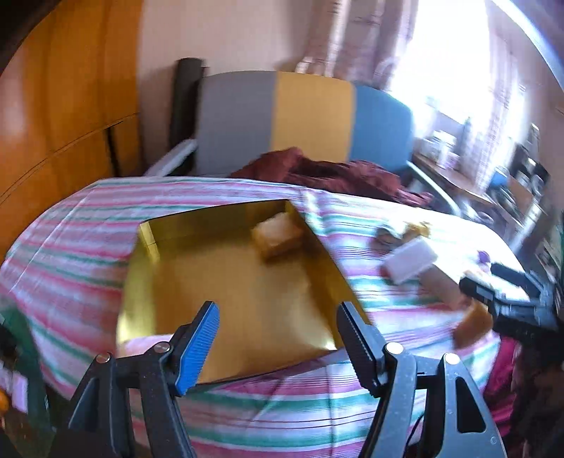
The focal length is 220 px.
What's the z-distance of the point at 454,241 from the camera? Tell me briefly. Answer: The camera sees the point at 454,241 at a depth of 18.1 in.
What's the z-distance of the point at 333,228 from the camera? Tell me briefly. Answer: The camera sees the point at 333,228 at a depth of 16.9 in.
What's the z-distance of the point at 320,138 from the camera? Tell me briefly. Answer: The camera sees the point at 320,138 at a depth of 36.2 in.
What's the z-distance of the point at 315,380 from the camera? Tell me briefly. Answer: The camera sees the point at 315,380 at a depth of 8.1 in.
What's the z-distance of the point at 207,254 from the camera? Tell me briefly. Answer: The camera sees the point at 207,254 at a depth of 13.5 in.
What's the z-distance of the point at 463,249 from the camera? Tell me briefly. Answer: The camera sees the point at 463,249 at a depth of 17.2 in.
